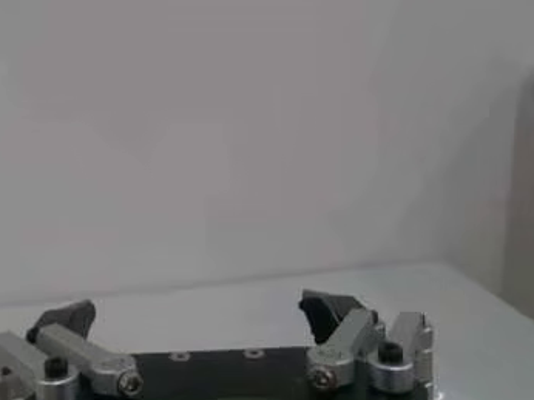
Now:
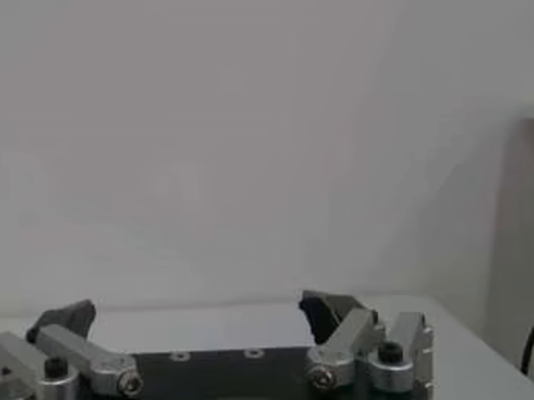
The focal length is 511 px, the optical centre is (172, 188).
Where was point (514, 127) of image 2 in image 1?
[526, 88]
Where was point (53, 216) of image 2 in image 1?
[64, 202]
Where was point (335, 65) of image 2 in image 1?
[344, 34]
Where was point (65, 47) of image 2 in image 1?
[69, 28]
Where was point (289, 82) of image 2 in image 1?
[298, 54]
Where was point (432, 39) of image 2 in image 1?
[441, 3]
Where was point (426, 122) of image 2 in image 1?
[438, 88]
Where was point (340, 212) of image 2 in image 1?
[354, 183]
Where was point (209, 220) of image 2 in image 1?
[222, 197]
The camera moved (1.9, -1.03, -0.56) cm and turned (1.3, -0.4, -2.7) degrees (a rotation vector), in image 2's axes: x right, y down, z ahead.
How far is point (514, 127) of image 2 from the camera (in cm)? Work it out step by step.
In image 1: (526, 88)
Lens distortion: too large to triangulate
Depth by eye ~ 56.7 cm
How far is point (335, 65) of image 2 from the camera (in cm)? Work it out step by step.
In image 1: (344, 34)
Lens distortion: small
Corrected for the turn = (344, 34) rotated by (-1.3, 0.4, 2.7) degrees = (354, 55)
Shift in x = 354 - 335 = 19 px
Pixels from centre = 354 - 172 = 182 px
Depth = (focal length * move right - pixels from centre * move ahead) / shift = (511 * 1.9 - 182 * (-0.56)) / 19 = (970.9 - (-101.92)) / 19 = 1072.82 / 19 = 56.5 cm
